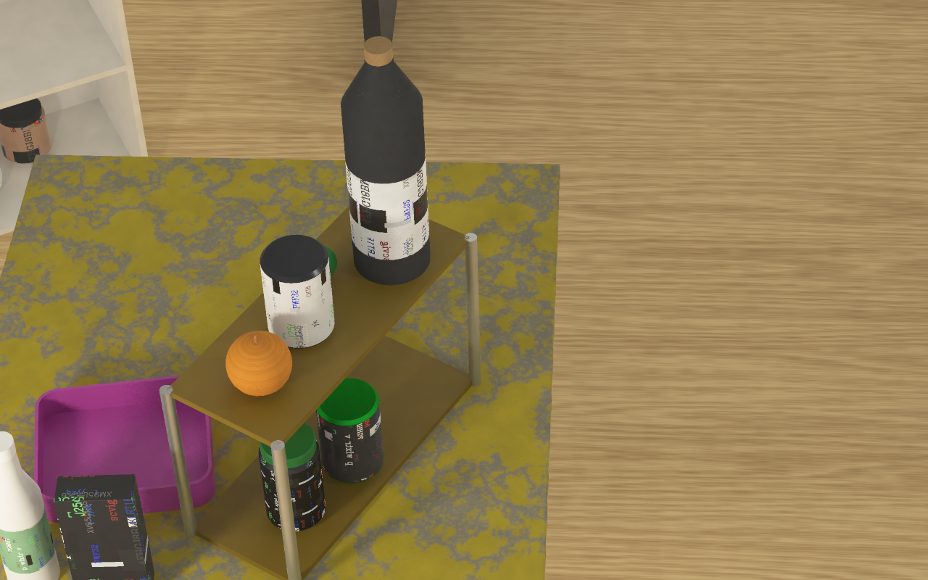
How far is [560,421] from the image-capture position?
11.707 feet

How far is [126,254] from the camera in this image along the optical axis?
293.3 cm

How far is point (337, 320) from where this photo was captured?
2.494 metres

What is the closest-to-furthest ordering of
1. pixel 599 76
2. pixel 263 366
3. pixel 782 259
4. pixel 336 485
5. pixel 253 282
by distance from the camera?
pixel 263 366, pixel 336 485, pixel 253 282, pixel 782 259, pixel 599 76

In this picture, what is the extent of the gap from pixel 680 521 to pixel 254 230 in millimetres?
876

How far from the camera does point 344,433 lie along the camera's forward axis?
2.570m

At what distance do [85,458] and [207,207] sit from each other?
1.493 ft

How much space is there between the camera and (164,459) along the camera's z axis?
2677 mm

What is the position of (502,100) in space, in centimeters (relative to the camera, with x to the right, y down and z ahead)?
(7.0, -35.0, 413.0)

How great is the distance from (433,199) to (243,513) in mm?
584

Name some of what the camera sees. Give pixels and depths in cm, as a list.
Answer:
- jar (299, 478): 251.6 cm
- tray (121, 441): 269.9 cm

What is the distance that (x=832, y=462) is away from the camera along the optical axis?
137.53 inches

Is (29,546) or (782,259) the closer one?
(29,546)

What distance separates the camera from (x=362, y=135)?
93.66 inches

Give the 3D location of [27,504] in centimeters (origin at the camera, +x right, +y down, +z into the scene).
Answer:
(-47.7, 23.5, 244.6)

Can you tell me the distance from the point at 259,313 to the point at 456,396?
13.04 inches

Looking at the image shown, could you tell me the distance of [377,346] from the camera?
2.792 meters

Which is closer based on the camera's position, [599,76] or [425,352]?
[425,352]
